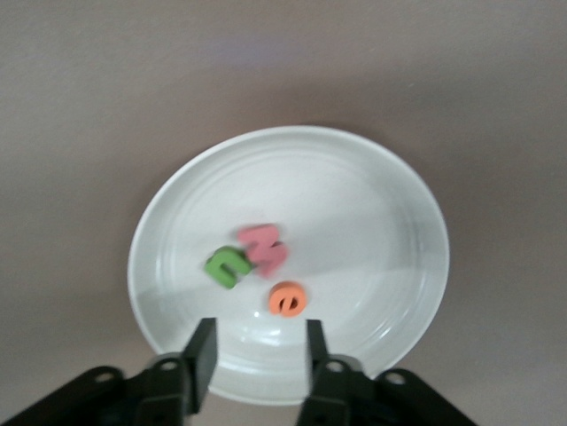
please estimate depth for the spot at column 436, row 174
Use centimetres.
22.0 centimeters
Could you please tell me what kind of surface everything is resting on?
A plain, greyish-beige flat surface
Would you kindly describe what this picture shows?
A black two-fingered gripper is positioned over a round white plate holding three small colourful pieces, one pink, one green and one orange, on a plain greyish-beige surface.
Is the camera more than 30 centimeters away from the cream beige plate near column 354, row 204?
No
Estimate the camera's range to the spot at column 483, row 87. Use centimetres.
20.3 centimeters
